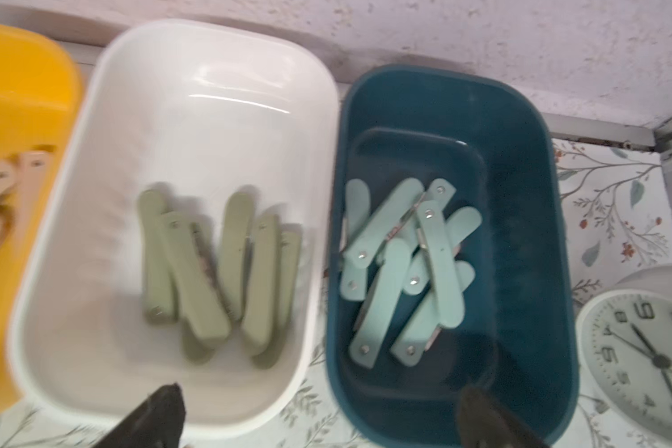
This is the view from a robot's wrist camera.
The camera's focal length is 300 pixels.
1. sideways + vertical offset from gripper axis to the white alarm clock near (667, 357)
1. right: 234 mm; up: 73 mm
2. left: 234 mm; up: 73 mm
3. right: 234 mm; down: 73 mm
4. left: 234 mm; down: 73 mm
3.
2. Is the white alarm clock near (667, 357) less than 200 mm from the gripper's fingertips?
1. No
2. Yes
1.
